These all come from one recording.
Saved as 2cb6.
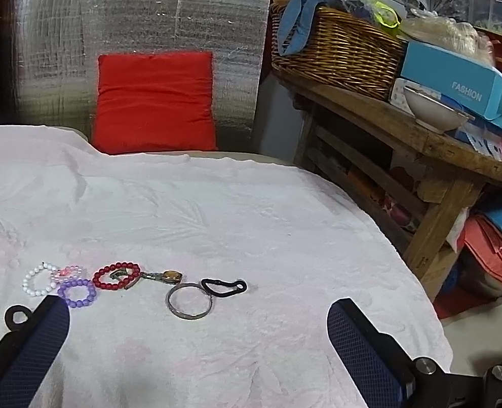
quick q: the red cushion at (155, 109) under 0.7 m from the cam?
no
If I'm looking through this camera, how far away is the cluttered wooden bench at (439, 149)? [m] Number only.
0.507
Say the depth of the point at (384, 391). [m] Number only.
0.071
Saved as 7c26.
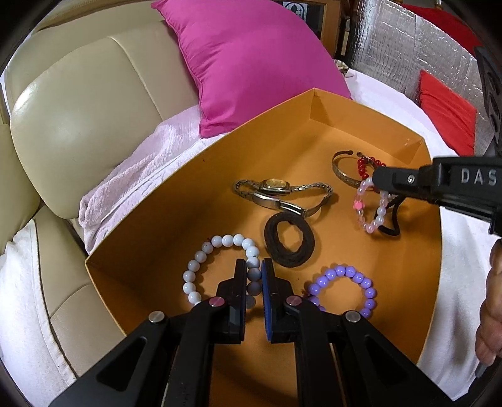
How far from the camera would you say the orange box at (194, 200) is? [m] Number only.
0.158
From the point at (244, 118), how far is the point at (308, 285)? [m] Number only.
0.230
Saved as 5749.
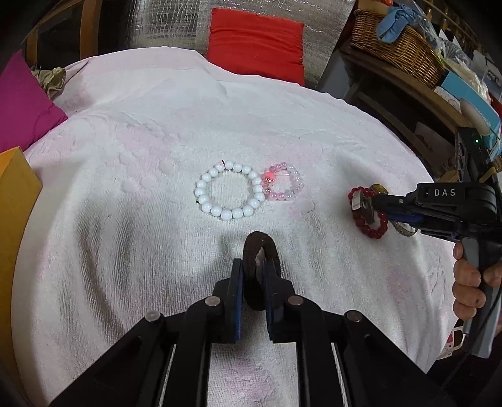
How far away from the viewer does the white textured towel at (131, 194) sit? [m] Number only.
0.145
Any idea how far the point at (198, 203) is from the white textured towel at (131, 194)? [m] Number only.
0.061
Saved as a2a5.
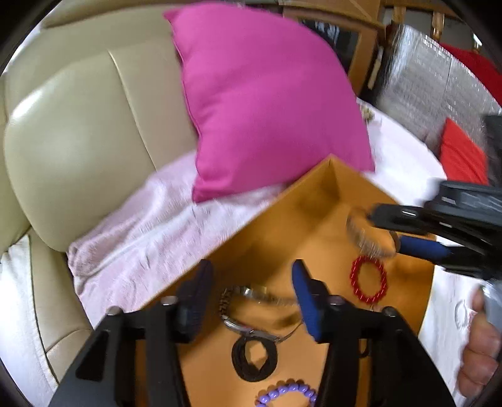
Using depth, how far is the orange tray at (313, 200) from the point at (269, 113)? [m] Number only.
0.134
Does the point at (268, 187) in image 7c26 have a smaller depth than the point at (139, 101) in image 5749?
yes
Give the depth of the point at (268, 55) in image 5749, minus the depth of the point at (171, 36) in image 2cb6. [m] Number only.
-0.451
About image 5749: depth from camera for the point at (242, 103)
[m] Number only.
0.291
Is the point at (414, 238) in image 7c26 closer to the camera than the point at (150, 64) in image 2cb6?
yes
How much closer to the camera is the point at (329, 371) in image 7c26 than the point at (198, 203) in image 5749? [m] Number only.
0.120
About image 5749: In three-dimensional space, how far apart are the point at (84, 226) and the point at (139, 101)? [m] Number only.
0.268
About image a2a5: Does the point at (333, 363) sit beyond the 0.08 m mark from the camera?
no
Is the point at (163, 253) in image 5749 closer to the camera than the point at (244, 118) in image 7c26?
yes
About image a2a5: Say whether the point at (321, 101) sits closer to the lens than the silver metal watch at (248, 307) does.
no
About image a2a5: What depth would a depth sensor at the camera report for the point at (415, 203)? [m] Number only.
0.319
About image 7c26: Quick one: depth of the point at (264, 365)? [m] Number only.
0.103
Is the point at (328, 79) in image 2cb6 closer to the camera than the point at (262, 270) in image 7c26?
no
